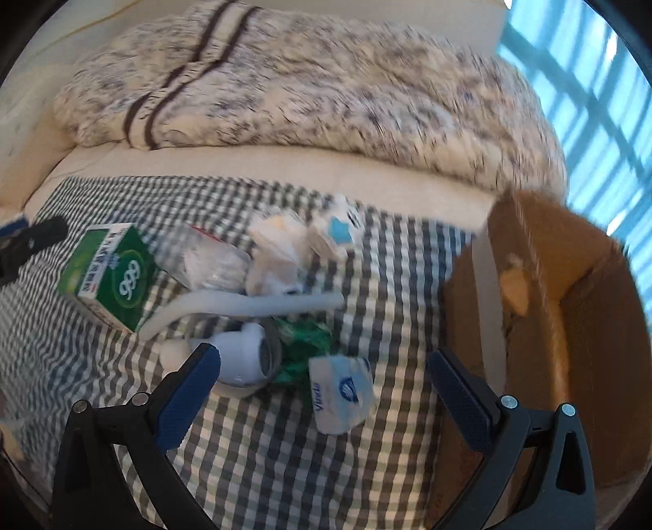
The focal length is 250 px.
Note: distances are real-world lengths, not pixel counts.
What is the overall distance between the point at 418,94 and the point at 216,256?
474 millimetres

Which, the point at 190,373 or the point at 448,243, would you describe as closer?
the point at 190,373

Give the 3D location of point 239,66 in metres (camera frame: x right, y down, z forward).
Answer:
(-0.237, -0.571, 0.486)

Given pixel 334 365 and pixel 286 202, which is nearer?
pixel 334 365

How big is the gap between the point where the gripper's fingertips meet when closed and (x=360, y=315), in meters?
0.111

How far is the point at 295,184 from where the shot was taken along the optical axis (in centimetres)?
34.2

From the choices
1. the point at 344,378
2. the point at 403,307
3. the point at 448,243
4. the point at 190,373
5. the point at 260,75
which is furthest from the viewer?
the point at 260,75

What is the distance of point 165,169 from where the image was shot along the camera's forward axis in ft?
1.187

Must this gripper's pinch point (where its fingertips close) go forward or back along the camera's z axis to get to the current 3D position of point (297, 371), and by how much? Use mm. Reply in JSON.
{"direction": "forward", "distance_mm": 45}

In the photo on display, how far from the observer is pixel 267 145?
1.313 ft

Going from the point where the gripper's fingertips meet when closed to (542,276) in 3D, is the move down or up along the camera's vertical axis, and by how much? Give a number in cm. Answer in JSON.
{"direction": "up", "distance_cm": 3.5}

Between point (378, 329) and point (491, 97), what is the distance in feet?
1.888

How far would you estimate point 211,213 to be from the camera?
297 millimetres

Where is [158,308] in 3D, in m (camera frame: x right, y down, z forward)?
(-0.180, 0.037, 0.226)

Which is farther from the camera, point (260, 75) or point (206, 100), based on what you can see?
point (260, 75)

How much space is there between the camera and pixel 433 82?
382 millimetres

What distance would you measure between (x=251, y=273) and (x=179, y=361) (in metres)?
0.107

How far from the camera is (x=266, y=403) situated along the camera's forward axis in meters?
0.193

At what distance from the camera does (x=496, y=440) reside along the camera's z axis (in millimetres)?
46

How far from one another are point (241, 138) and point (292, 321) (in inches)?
13.42

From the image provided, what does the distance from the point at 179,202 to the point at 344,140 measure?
271mm

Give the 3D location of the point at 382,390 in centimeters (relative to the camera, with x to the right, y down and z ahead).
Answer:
(5.0, 10.2, 20.1)

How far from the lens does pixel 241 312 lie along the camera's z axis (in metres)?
0.189

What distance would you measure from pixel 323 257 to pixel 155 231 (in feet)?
0.753

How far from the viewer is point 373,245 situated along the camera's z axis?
28.5 centimetres

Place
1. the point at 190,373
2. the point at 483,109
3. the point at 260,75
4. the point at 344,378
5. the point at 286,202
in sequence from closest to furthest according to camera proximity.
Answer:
the point at 190,373, the point at 344,378, the point at 286,202, the point at 483,109, the point at 260,75

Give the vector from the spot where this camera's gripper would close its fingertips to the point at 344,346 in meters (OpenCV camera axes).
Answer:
(0.016, 0.029, 0.092)
